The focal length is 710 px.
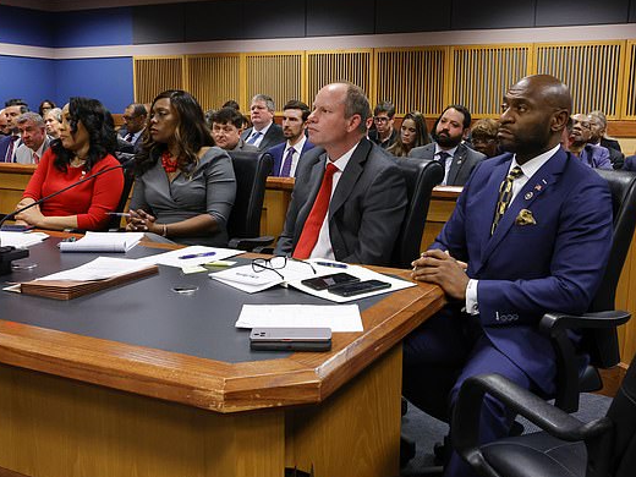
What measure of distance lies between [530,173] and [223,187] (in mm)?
1469

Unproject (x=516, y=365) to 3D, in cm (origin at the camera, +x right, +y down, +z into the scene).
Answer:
(53, 33, 187)

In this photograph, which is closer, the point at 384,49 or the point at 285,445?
the point at 285,445

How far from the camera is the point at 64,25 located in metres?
11.2

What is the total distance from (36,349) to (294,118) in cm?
437

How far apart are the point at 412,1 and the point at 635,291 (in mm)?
6674

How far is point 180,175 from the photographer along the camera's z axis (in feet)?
10.4

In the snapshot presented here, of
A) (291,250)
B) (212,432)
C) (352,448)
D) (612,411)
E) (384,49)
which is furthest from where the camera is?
(384,49)

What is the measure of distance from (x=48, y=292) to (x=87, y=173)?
5.57 ft

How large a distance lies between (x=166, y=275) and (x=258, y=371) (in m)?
0.81

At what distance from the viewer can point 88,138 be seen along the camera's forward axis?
3361 millimetres

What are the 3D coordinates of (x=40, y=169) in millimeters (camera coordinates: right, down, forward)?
(-1343, -335, 3413)

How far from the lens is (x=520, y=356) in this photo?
189 centimetres

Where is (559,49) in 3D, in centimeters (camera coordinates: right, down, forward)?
(275, -215, 809)

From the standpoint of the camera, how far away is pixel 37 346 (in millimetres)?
1362

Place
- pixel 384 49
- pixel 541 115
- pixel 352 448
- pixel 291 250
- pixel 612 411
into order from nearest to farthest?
pixel 612 411, pixel 352 448, pixel 541 115, pixel 291 250, pixel 384 49

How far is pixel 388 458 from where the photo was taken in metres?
1.76

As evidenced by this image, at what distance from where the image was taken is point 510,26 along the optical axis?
327 inches

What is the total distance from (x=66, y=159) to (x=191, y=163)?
2.19ft

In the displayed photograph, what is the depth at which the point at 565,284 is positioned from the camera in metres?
1.89

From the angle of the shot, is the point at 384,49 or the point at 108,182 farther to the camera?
the point at 384,49

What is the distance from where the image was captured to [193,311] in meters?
1.62

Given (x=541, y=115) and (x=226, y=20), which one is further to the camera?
(x=226, y=20)
